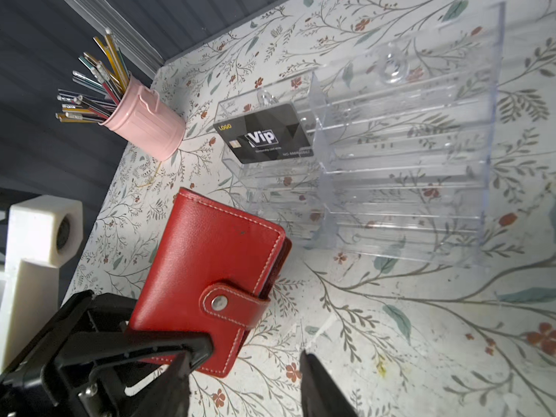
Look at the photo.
<question>Give the lateral move that would center the gripper on the black VIP card. Report lengths in mm.</question>
<answer>Right: 12 mm.</answer>
<question>Give the lateral move that would center the gripper on the red card holder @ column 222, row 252. Report lengths in mm.</question>
<answer>Left: 16 mm.</answer>
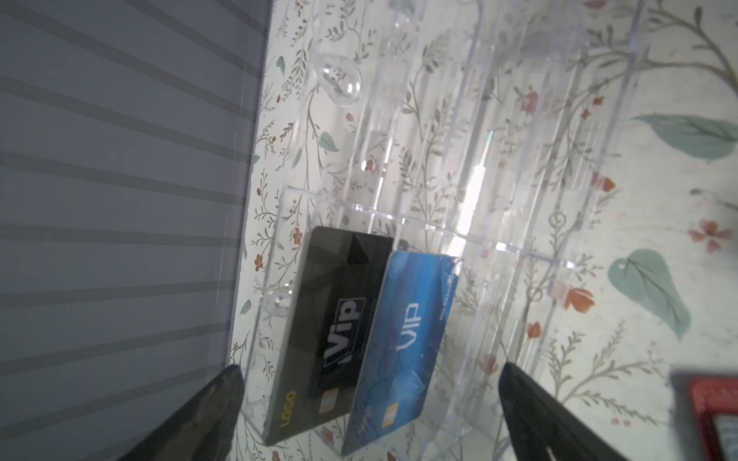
<question>Give the lateral move that would center the gripper on the blue credit card. Report lengths in mm.</question>
<answer>Right: 23 mm.</answer>
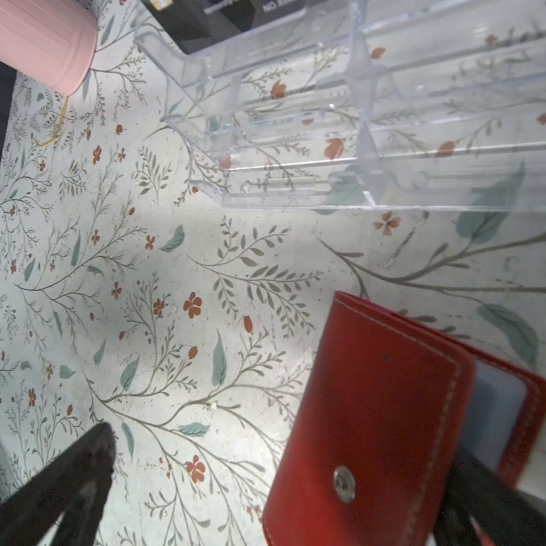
<question>Give the lateral move that would center the gripper on the black VIP card. Report lengths in mm.</question>
<answer>Left: 34 mm.</answer>
